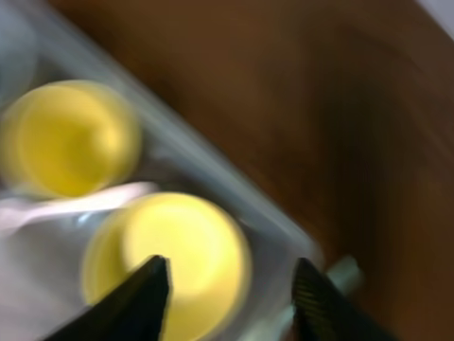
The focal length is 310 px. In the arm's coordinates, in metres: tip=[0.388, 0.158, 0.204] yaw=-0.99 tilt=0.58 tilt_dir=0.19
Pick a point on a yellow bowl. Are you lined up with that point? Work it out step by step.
Yellow bowl: pixel (174, 226)
Where the gripper would land: (177, 229)
Error right in the image ≈ -0.003 m
Error up in the image ≈ 0.002 m
Image right, in the arm's axes = (cos(yaw), sin(yaw)) = (cos(-0.99), sin(-0.99)) = (0.549, -0.836)
Image up, in the arm's axes = (-sin(yaw), cos(yaw)) = (0.836, 0.549)
Move = error right × image right + error up × image up = -0.003 × (0.549, -0.836) + 0.002 × (0.836, 0.549) = (0.000, 0.004) m
Target = tip + move = (0.388, 0.158) + (0.000, 0.004) = (0.388, 0.162) m
Length of the move = √(0.000² + 0.004²) = 0.004 m
Lined up (within 0.02 m)? 0.004 < 0.02, so yes
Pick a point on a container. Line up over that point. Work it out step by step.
Container: pixel (4, 282)
Where the gripper would land: (177, 229)
Error right in the image ≈ -0.147 m
Error up in the image ≈ -0.048 m
Image right, in the arm's axes = (cos(yaw), sin(yaw)) = (cos(-0.99), sin(-0.99)) = (0.549, -0.836)
Image up, in the arm's axes = (-sin(yaw), cos(yaw)) = (0.836, 0.549)
Move = error right × image right + error up × image up = -0.147 × (0.549, -0.836) + (-0.048) × (0.836, 0.549) = (-0.121, 0.097) m
Target = tip + move = (0.388, 0.158) + (-0.121, 0.097) = (0.267, 0.255) m
Length of the move = √((-0.121)² + 0.097²) = 0.155 m
Lined up to begin with (within 0.02 m)? 0.155 ≥ 0.02, so no
